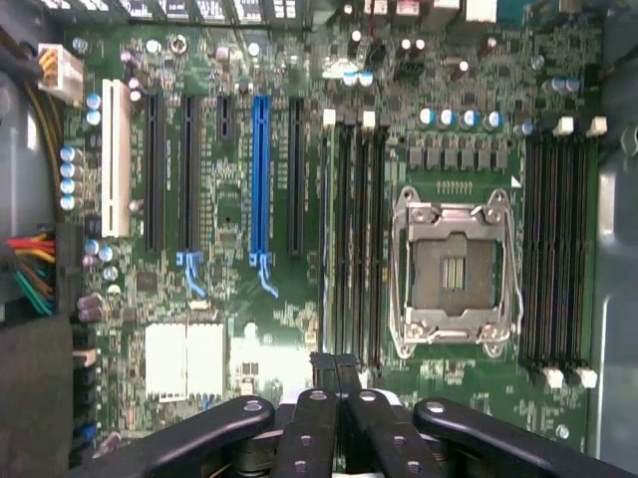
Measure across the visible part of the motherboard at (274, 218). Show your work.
True span ≈ 32.0 cm
Edge pixels: (66, 214), (593, 226)
Span in the image = sqrt((593 - 66)^2 + (226 - 214)^2) = 527 px
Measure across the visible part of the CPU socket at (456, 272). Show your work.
True span ≈ 8.4 cm
Edge pixels: (456, 204), (456, 343)
Span in the image = 343 - 204 = 139 px
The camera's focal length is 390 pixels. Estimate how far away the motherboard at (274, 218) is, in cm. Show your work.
Depth = focal length * true span / span in the image = 390 * 32.0 / 527 = 23.7 cm
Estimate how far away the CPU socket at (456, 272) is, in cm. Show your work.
Depth = focal length * true span / span in the image = 390 * 8.4 / 139 = 23.6 cm
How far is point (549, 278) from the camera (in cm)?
24.0
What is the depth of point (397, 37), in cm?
23.4
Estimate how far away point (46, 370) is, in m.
0.188
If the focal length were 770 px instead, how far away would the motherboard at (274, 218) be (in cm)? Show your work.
Depth = focal length * true span / span in the image = 770 * 32.0 / 527 = 46.8 cm
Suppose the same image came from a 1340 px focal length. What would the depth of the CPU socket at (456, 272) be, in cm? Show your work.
Depth = focal length * true span / span in the image = 1340 * 8.4 / 139 = 81.0 cm
